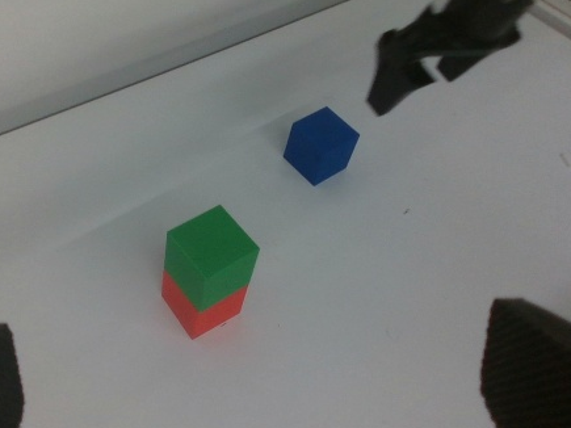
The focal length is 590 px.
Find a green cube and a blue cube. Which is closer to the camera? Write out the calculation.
Green cube: pixel (211, 248), depth ~ 42.9 cm
Blue cube: pixel (322, 137), depth ~ 59.3 cm
Depths: 42.9 < 59.3
Closer: green cube
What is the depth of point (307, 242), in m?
0.56
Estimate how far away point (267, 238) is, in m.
0.56
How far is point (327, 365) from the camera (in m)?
0.48
